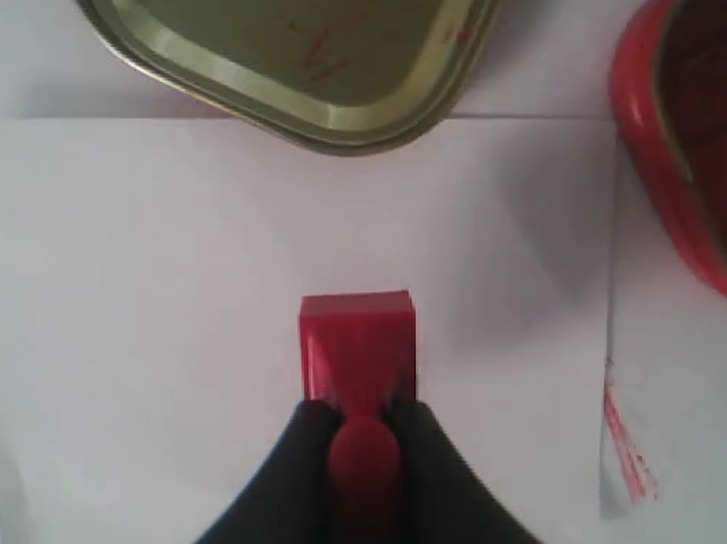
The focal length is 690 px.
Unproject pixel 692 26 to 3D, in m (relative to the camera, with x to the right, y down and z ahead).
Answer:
(0.067, -0.050, 0.144)

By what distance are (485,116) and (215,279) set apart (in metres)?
0.070

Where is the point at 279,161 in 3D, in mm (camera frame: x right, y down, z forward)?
(-18, -24, 152)

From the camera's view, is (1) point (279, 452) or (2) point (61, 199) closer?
(1) point (279, 452)

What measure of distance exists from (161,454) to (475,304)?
0.265ft

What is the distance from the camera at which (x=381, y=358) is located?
0.115 meters

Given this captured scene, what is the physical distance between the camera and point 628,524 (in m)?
0.176

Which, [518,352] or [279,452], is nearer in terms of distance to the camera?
[279,452]

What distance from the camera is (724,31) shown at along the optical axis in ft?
0.479

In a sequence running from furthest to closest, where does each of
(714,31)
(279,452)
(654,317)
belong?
(654,317) → (714,31) → (279,452)

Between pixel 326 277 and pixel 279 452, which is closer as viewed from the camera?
pixel 279 452

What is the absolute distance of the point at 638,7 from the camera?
0.153 m

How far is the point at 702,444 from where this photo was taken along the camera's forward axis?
0.174 m

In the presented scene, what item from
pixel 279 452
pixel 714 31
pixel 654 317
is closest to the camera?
pixel 279 452

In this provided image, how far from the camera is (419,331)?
16.2 centimetres

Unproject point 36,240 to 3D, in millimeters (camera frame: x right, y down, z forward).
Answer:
(-71, -7, 151)

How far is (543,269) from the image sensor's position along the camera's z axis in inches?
6.37

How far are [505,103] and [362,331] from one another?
6.8cm

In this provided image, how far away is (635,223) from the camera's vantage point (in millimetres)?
162

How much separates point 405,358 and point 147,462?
7.9cm

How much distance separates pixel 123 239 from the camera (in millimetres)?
153

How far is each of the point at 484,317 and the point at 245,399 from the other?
0.192ft

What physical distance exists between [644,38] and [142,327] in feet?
0.404
